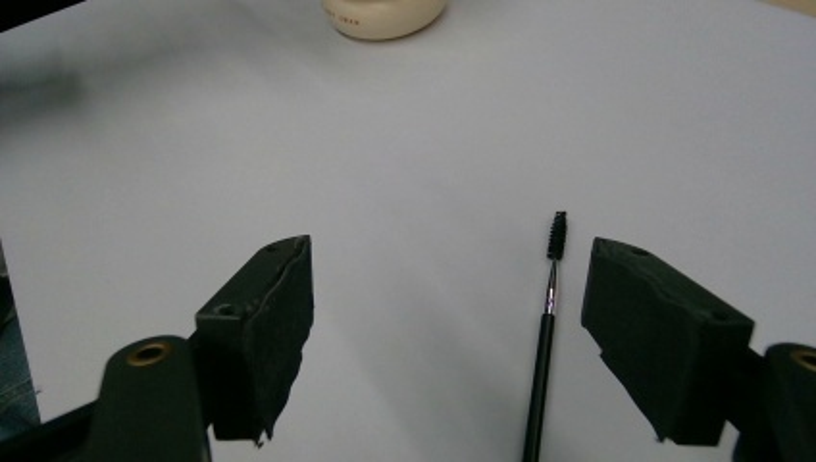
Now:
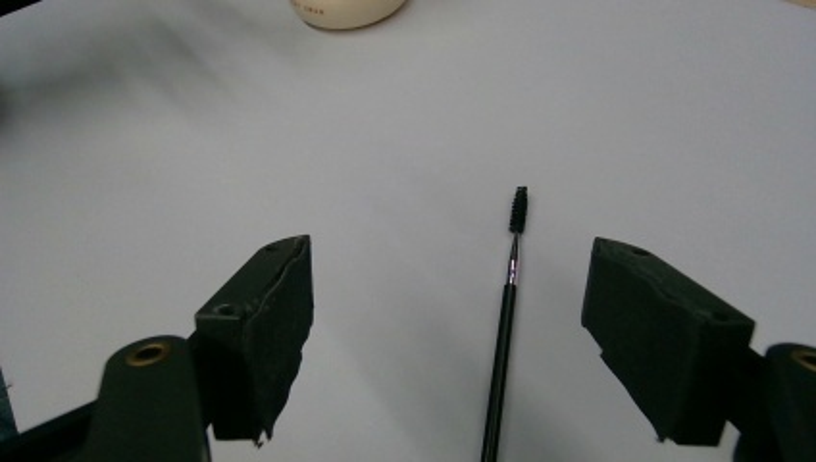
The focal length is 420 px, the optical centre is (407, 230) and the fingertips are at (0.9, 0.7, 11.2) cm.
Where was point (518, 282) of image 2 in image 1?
[557, 311]
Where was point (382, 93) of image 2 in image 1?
[415, 106]
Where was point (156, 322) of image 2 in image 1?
[173, 324]
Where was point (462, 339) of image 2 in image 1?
[482, 355]
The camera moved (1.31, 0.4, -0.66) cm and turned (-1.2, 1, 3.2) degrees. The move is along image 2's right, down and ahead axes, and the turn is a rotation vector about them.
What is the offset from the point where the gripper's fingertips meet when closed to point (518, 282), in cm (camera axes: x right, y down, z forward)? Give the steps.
Same point in image 1: (557, 311)
Lens distortion: small
Without the rotation = (557, 311) rotated by (1.2, -1, -3.2) degrees = (552, 293)
Disparity in x = 552 - 518 = 34 px
Pixels from centre = 552 - 407 = 145 px
Depth = (focal length * move right - pixels from centre * move ahead) / disparity = (420 * 1.31 - 145 * (-0.66)) / 34 = (550.2 - (-95.7)) / 34 = 645.9 / 34 = 19.0 cm
Right of the camera = (x - centre x) * depth / focal length = (518 - 407) * 19.0 / 420 = 5.0 cm
Down from the camera = (y - centre y) * depth / focal length = (282 - 230) * 19.0 / 420 = 2.4 cm
From the fingertips = (right, down, depth) - fingertips = (5.0, 2.4, 19.0) - (0.9, 0.7, 11.2) = (4.1, 1.7, 7.8) cm
Between the fingers? no
